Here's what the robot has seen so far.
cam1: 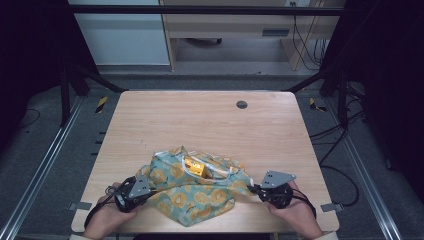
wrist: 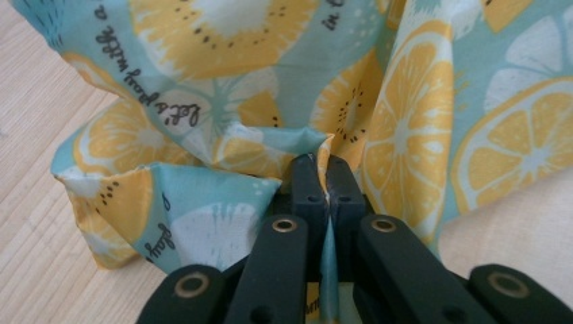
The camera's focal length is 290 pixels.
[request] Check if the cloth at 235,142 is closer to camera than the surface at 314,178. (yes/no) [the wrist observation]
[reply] No
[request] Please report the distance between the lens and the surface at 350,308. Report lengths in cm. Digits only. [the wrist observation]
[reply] 7.5
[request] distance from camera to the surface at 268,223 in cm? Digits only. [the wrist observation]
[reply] 7.1
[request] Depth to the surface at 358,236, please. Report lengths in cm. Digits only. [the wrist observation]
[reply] 7.1
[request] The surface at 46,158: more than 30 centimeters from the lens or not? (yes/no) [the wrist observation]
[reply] No
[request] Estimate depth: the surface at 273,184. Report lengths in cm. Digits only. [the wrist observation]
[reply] 9.3
